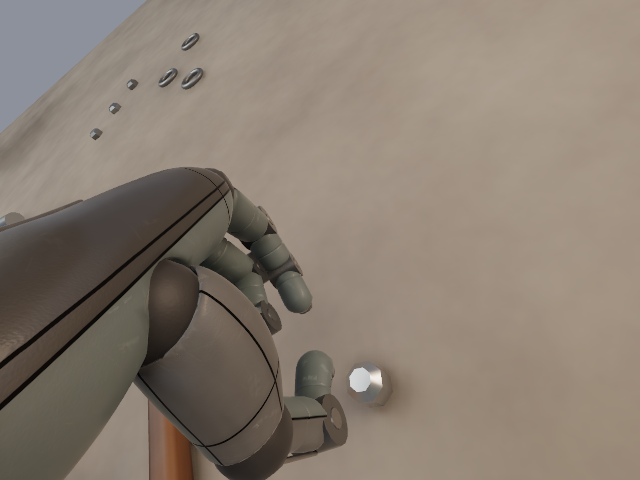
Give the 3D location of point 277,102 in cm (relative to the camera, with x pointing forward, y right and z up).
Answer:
(54.7, -6.7, 21.5)

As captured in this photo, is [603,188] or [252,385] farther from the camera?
[603,188]

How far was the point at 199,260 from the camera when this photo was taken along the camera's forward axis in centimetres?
10.8

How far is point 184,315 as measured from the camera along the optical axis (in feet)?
0.271

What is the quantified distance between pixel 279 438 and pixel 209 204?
76mm

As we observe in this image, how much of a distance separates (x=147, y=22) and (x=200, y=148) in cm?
132.9

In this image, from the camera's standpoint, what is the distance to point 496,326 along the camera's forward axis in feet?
0.763

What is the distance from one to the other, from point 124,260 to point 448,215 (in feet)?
0.874

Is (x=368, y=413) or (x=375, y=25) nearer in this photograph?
(x=368, y=413)

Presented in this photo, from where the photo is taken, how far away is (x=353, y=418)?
24.9 cm

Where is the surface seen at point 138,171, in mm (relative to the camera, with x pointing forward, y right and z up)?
(693, -360, 136)

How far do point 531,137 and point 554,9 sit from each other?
0.170 meters

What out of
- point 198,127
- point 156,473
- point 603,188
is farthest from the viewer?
point 198,127

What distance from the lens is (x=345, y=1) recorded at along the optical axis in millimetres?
611

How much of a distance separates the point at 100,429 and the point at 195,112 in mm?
729

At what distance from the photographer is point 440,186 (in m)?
0.312

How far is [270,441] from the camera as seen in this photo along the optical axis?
104mm

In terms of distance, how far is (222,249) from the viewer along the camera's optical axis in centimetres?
16.9

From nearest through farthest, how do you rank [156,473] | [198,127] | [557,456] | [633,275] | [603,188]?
[557,456] → [633,275] → [603,188] → [156,473] → [198,127]

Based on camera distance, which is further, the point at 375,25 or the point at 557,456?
the point at 375,25

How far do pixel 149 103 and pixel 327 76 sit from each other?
23.45 inches

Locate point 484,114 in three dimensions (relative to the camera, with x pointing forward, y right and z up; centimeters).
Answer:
(32.9, 15.5, 11.8)

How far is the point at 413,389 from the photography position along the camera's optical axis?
23.9cm
